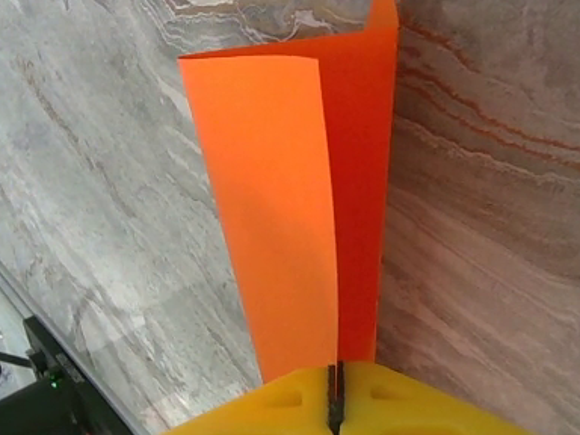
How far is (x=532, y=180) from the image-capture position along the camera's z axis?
10.1 cm

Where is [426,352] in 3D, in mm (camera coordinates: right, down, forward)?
(32, 32, 140)

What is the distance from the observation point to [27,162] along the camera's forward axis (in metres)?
0.369

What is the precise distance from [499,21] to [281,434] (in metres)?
0.072

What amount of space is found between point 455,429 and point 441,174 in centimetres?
5.8

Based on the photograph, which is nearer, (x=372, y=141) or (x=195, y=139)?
(x=372, y=141)

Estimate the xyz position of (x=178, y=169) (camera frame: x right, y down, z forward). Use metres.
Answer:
(-0.039, -0.017, 0.210)

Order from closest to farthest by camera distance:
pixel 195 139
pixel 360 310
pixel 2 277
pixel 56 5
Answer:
pixel 360 310 < pixel 195 139 < pixel 56 5 < pixel 2 277

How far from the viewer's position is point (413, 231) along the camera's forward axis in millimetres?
129

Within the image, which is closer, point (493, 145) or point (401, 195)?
point (493, 145)

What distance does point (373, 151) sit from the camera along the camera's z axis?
0.295ft

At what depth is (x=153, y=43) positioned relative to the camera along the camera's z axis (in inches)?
7.51

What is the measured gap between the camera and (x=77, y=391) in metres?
0.460

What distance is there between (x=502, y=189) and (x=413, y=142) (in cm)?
2.1

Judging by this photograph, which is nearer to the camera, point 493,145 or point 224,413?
point 224,413

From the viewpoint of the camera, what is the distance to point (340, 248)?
9.3 cm

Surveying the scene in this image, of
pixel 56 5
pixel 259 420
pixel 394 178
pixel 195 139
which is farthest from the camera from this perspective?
pixel 56 5

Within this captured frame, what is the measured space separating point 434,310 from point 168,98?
114 mm

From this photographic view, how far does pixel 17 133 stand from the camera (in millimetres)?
365

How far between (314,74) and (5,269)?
56.3 centimetres

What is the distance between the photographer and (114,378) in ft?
1.297

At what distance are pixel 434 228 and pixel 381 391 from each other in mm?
50

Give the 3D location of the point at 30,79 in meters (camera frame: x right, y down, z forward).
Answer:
(-0.132, -0.071, 0.306)
